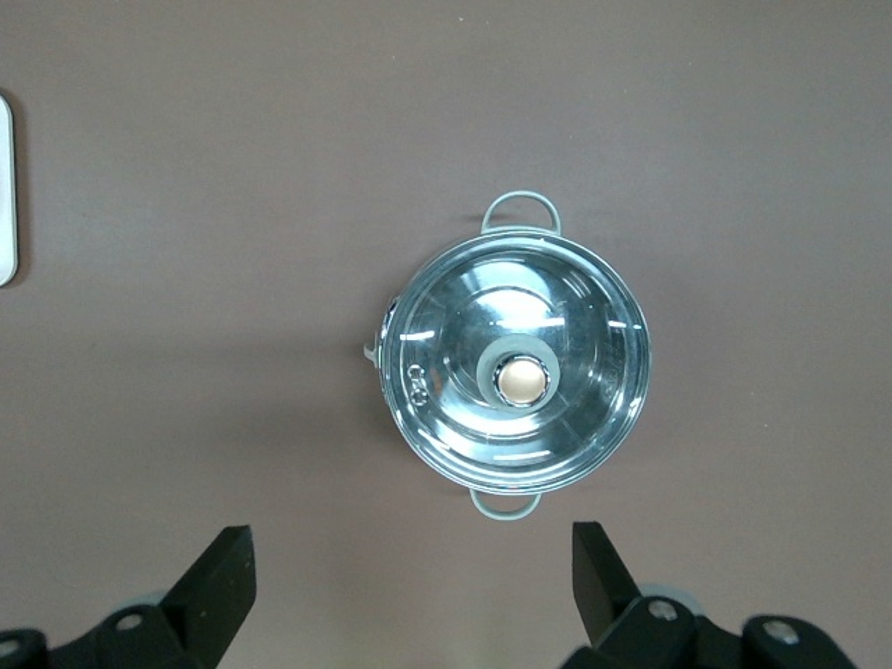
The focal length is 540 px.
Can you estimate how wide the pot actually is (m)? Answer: approximately 0.242 m
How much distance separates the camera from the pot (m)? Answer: approximately 0.442 m
